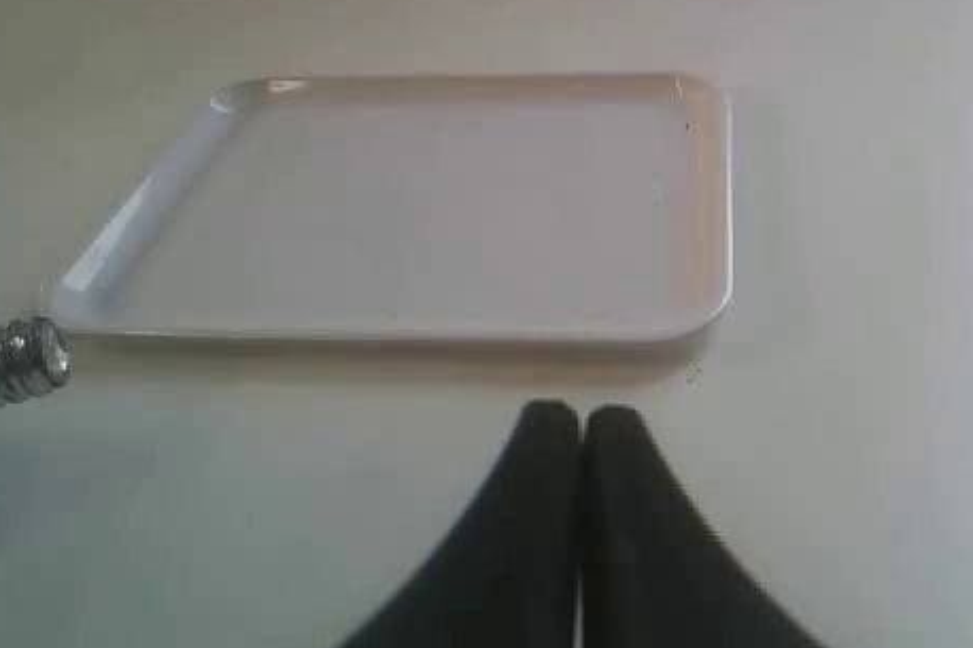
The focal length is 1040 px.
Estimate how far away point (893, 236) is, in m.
0.416
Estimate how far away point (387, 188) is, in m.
0.475
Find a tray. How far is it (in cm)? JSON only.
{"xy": [440, 209], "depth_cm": 45.9}
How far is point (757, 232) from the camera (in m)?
0.427
